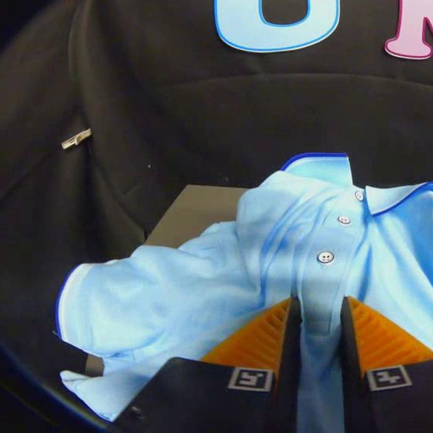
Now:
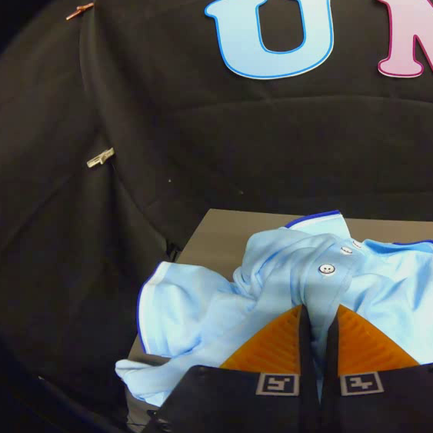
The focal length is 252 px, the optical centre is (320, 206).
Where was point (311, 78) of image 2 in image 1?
[312, 54]
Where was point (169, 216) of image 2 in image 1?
[148, 205]
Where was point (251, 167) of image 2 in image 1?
[237, 150]
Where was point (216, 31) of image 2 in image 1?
[214, 4]
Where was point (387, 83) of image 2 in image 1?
[393, 63]
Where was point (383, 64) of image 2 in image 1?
[390, 44]
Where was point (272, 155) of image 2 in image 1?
[262, 137]
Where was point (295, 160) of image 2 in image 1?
[287, 143]
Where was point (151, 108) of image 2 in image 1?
[136, 84]
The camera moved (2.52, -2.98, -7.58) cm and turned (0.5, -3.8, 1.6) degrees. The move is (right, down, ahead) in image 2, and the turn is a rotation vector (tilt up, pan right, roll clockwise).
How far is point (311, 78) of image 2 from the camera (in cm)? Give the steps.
Match in image 1: (312, 54)
Lens distortion: too large to triangulate
Depth: about 56.6 cm
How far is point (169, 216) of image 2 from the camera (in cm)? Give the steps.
Match in image 1: (148, 205)
Lens distortion: too large to triangulate
Depth: about 97.7 cm
